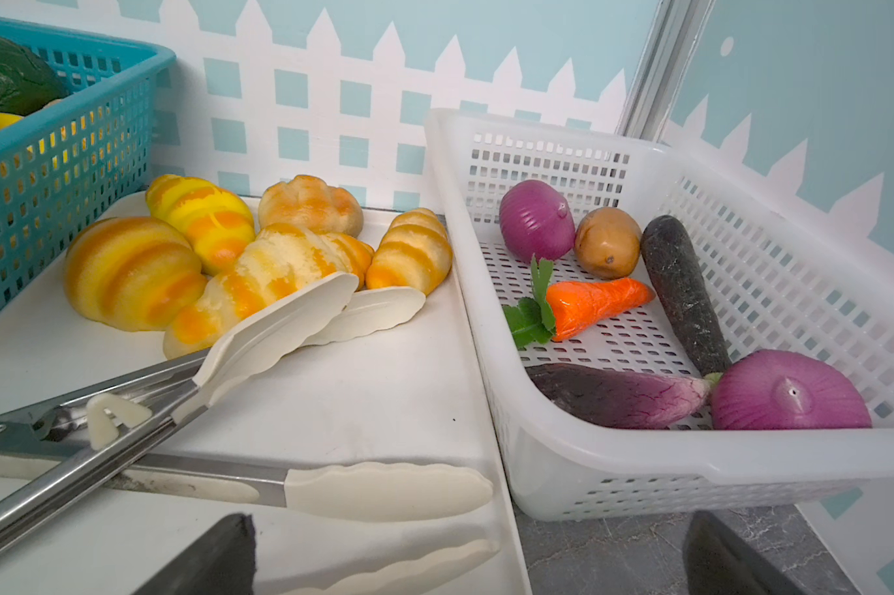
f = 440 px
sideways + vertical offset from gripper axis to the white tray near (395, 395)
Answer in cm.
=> The in-plane displacement from the gripper axis to the white tray near (395, 395) amounts to 4 cm left and 8 cm down.
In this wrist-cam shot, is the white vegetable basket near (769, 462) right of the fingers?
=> Yes.
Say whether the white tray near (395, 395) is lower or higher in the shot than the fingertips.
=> In the shot, the white tray near (395, 395) appears higher than the fingertips.
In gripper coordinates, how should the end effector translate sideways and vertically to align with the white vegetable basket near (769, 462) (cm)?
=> The sideways and vertical offset from the gripper's axis to the white vegetable basket near (769, 462) is 10 cm right and 2 cm down.
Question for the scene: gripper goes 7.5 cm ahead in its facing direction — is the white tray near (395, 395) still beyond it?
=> Yes.
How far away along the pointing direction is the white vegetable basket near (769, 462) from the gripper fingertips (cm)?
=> Approximately 4 cm.
